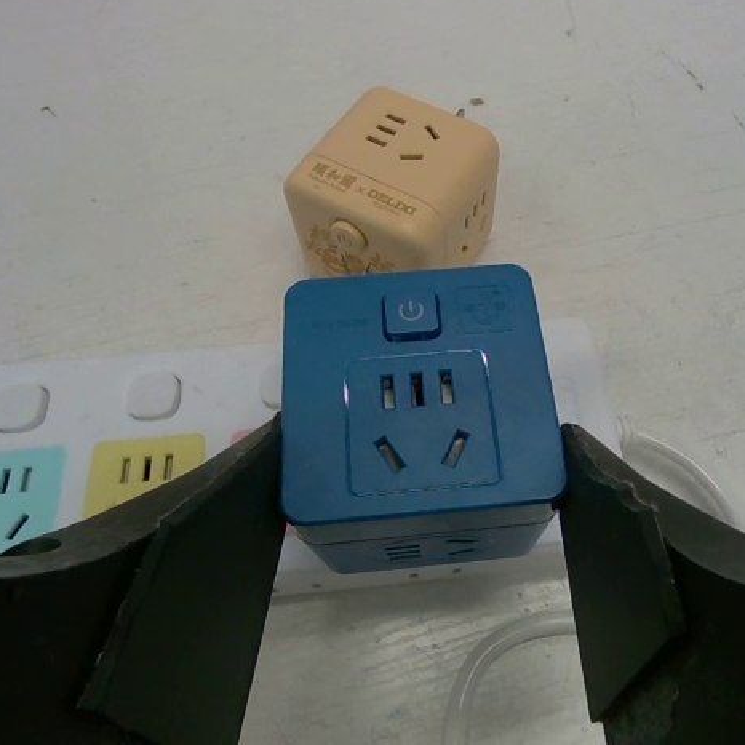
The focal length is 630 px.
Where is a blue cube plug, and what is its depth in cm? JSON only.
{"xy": [422, 445], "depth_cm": 12.8}
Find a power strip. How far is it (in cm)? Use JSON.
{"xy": [88, 413], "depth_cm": 19.1}
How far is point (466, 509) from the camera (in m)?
0.123
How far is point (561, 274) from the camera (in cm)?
25.4
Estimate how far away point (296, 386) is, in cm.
13.3
